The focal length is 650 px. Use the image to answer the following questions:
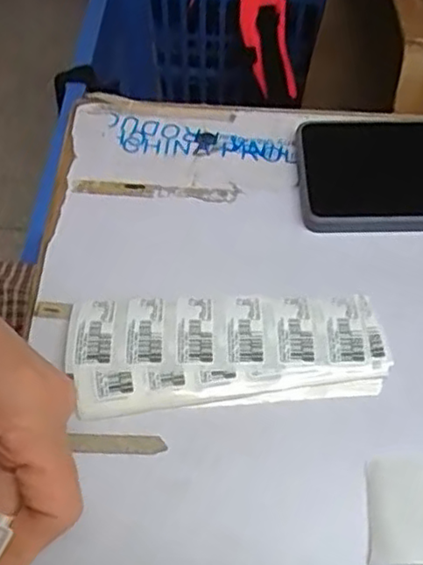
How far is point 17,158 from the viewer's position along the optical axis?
1453 mm

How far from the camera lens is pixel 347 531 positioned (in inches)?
11.28

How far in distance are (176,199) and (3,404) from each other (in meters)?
0.209

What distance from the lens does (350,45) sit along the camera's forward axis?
36.75 inches

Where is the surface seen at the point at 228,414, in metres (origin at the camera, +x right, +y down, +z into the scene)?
(0.008, 0.066, 0.315)

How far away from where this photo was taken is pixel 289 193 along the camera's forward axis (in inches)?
15.49

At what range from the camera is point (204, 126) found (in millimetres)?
419

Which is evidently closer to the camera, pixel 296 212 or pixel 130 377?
pixel 130 377

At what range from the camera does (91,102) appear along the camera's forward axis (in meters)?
0.435

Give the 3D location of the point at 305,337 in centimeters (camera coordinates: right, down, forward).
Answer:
(4.8, 2.9, 32.7)

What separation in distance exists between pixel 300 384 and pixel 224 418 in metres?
0.042

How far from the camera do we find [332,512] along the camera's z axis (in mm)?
291

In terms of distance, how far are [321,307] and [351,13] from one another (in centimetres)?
68.4

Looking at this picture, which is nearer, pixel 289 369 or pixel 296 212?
pixel 289 369

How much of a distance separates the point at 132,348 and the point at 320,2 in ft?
2.596

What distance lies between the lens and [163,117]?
42.2cm

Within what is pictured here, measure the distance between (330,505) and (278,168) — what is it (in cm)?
20.7

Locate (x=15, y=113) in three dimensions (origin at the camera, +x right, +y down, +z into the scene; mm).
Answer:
(-425, -358, 1465)

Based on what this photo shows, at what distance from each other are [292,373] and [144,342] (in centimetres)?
7.7

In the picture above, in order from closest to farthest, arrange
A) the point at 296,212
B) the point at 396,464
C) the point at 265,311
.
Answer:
1. the point at 396,464
2. the point at 265,311
3. the point at 296,212

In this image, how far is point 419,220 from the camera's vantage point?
37.1 cm

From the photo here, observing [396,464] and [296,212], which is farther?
[296,212]

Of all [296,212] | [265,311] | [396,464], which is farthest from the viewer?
[296,212]
